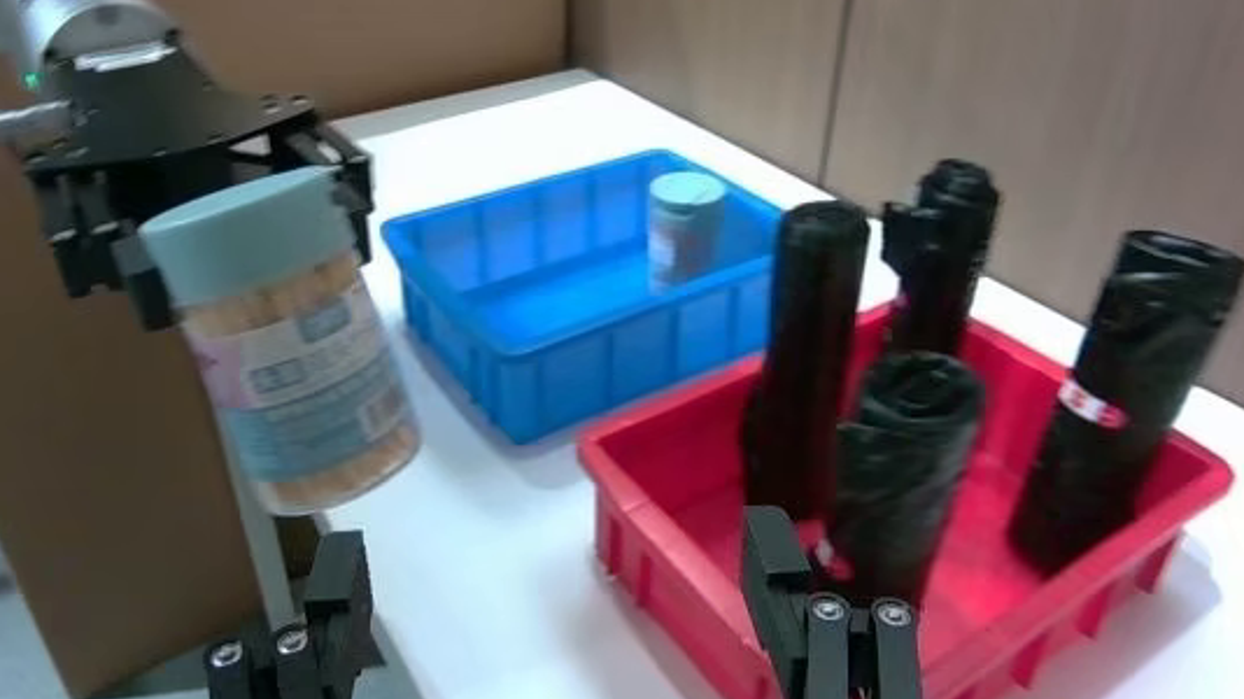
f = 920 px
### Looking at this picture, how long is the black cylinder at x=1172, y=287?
0.164 metres

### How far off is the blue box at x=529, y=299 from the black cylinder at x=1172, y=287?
0.382 metres

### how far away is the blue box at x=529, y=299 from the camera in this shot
0.643 metres

